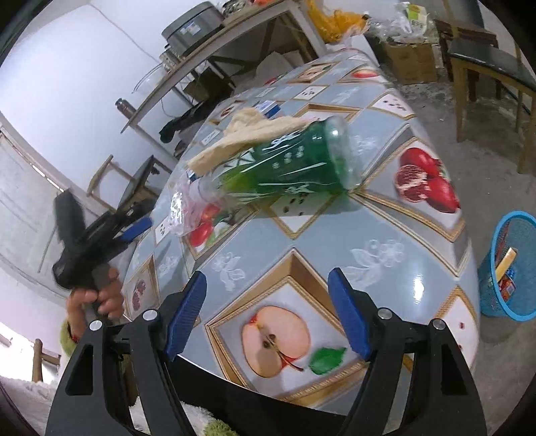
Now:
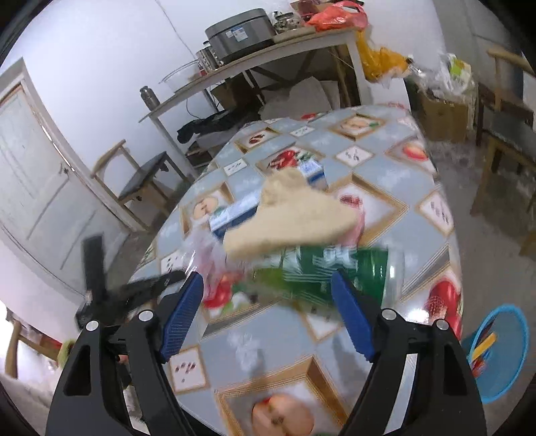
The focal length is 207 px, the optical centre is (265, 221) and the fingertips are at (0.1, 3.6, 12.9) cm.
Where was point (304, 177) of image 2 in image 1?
[260, 113]
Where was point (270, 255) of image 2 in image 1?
[229, 162]
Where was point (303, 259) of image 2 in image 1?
[255, 153]
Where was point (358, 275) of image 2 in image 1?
[301, 144]
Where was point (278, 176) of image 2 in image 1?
[238, 118]
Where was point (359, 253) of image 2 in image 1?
[302, 131]
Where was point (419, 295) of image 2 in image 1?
[388, 169]
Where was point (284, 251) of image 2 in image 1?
[240, 154]
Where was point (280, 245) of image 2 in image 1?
[235, 149]
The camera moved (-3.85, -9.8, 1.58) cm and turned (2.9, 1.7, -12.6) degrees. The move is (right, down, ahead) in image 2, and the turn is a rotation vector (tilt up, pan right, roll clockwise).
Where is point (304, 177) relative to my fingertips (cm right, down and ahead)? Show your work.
In image 1: (260, 113)
Lens distortion: too large to triangulate
Estimated depth ≈ 31.1 cm
Right of the camera ≈ 5.9 cm
Down from the camera ≈ -6.9 cm
Offset = (right, down, depth) − fingertips = (5.9, -6.9, 31.1) − (0.1, 3.6, 12.9) = (5.8, -10.5, 18.2) cm
If I closed now, would that point be between the fingertips? no
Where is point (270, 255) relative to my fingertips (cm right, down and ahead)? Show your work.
In image 1: (229, 162)
Lens distortion: small
Corrected for the turn = (229, 162) rotated by (-2.9, -1.7, 12.6) degrees = (236, 166)
Parallax in y = 166 − 255 = -89 px
Pixels from centre = 166 − 221 = -55 px
Depth = (focal length × move down − pixels from centre × move ahead) / parallax = (207 × (-9.8) − (-55) × 1.58) / (-89) = (-2028.6 − (-86.9)) / (-89) = -1941.7 / (-89) = 21.8 cm
Right of the camera = (x − centre x) × depth / focal length = (270 − 265) × 21.8 / 207 = 0.5 cm
Down from the camera = (y − centre y) × depth / focal length = (255 − 221) × 21.8 / 207 = 3.6 cm
Offset = (right, down, depth) − fingertips = (0.5, 3.6, 21.8) − (0.1, 3.6, 12.9) = (0.4, 0.0, 8.9) cm
If I closed now, would that point be between the fingertips? no
